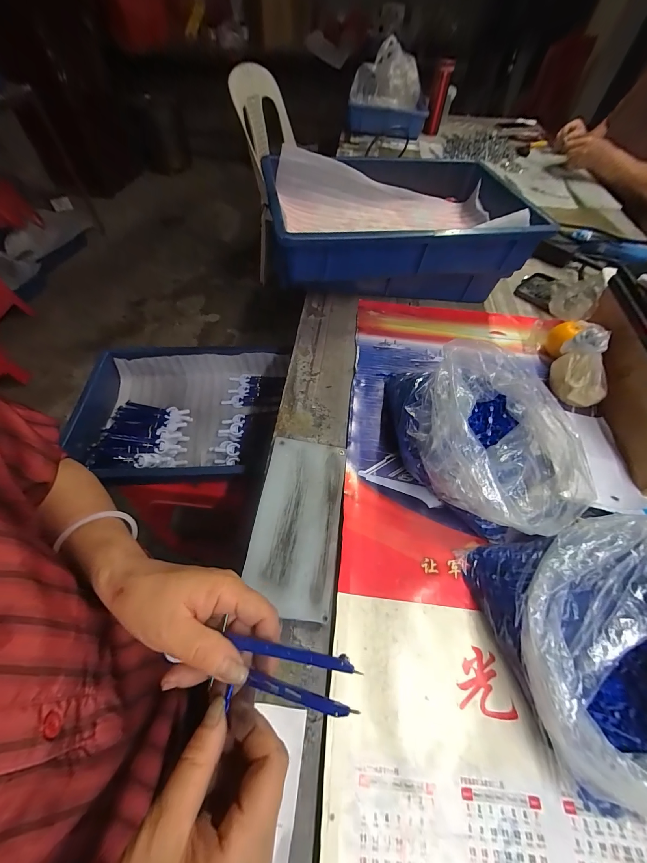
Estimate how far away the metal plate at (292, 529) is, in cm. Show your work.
Opposite edges: (307, 440), (282, 619)
Actual size ≈ 20.5 cm
Size in pixels = √((307 - 282)² + (619 - 440)²) = 181 px
Focal length ≈ 310 px
Distance from the camera = focal length · actual size / size in pixels = 310 · 20.5 / 181 = 35.1 cm
